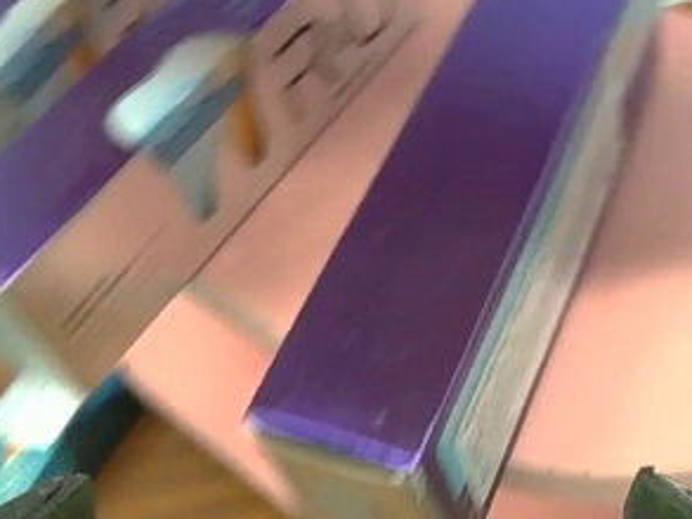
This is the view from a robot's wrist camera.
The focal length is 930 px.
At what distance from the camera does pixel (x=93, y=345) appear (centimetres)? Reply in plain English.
Pixel (x=93, y=345) appears at a camera distance of 25.3 cm.
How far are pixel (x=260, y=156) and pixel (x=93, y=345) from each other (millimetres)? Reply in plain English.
The 3D distance between pixel (x=260, y=156) and pixel (x=93, y=345) comes to 80 mm.
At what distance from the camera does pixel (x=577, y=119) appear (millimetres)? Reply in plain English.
Pixel (x=577, y=119) lies at roughly 230 mm from the camera.
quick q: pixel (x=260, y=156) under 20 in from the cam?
Yes.
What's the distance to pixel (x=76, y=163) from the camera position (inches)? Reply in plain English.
In this image, the depth of pixel (x=76, y=163) is roughly 9.9 in.
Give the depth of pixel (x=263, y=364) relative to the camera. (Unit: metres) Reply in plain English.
In this image, the depth of pixel (x=263, y=364) is roughly 0.469 m.
